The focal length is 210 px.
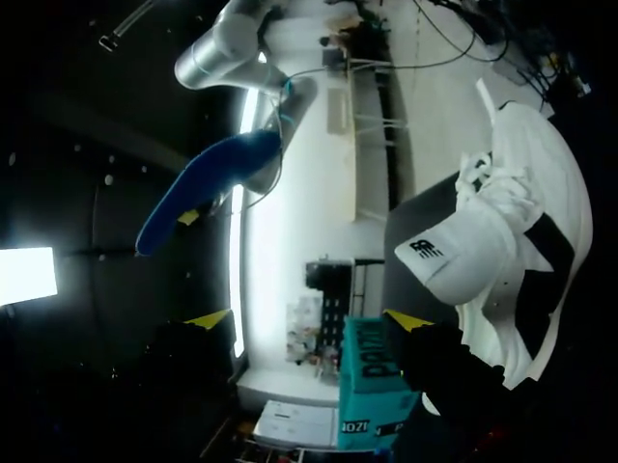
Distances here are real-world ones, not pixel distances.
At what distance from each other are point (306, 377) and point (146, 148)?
14.156ft

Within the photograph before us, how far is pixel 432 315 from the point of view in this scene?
0.343 m

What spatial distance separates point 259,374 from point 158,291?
2398mm

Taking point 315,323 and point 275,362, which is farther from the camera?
point 275,362

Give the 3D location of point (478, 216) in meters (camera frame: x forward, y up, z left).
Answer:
(0.105, 0.014, -0.117)

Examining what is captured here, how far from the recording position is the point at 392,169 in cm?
298.2

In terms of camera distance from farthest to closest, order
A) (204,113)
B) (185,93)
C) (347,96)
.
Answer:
(347,96) > (204,113) > (185,93)

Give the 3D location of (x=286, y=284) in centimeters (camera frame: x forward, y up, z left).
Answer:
(318.6, -75.8, 37.4)

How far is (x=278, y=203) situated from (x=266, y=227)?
432mm

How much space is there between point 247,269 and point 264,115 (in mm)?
2853

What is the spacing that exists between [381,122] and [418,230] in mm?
3070

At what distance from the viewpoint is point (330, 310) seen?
2729 mm

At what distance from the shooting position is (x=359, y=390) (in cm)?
32.0

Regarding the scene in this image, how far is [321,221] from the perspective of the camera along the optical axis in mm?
3099

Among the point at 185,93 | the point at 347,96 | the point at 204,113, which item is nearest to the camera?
the point at 185,93

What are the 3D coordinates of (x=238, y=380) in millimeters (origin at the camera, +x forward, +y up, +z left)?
(2875, -2623, 1288)

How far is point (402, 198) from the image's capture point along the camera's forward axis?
8.966 ft

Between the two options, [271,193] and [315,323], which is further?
[271,193]

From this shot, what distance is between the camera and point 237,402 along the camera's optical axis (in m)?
2.744

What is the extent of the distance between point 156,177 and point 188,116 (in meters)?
1.229

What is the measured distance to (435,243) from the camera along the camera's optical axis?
0.114 metres

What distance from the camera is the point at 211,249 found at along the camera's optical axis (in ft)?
10.332

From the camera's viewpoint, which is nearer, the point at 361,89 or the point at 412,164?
the point at 412,164
